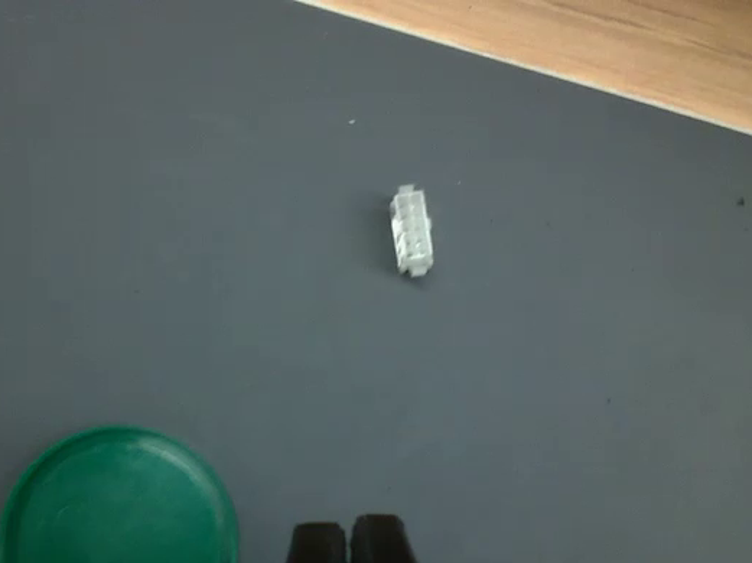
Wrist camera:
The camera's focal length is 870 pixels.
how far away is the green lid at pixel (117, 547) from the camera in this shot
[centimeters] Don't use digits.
Thirty-two centimetres
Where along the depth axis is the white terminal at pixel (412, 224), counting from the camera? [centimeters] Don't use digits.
Thirty-one centimetres
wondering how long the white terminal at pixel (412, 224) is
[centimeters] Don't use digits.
Three centimetres
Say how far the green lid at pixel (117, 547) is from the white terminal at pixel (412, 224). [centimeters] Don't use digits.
Sixteen centimetres
